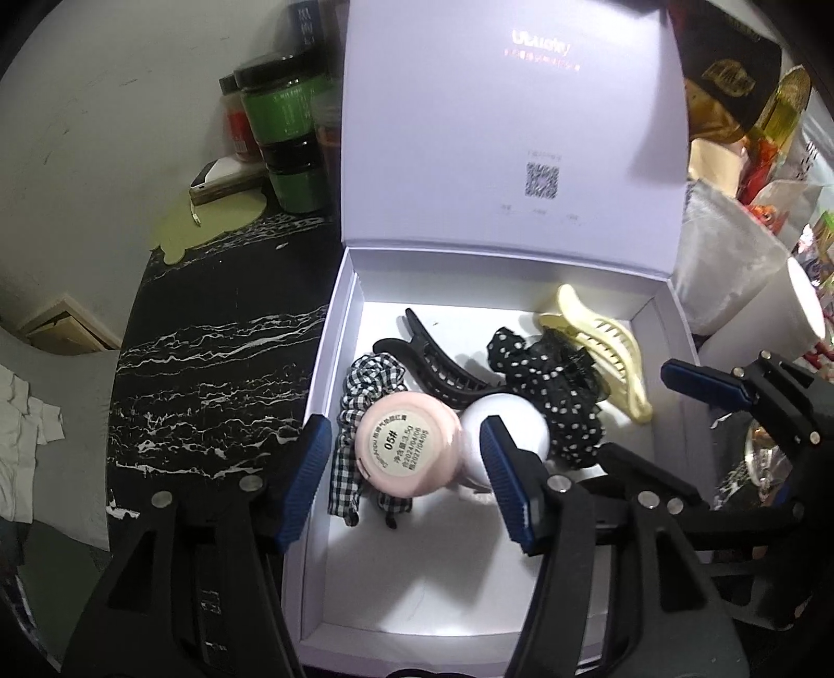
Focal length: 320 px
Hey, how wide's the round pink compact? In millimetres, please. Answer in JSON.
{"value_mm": 48}
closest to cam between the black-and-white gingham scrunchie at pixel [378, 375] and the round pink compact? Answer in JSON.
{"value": "round pink compact"}
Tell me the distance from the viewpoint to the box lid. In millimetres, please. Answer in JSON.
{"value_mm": 141}
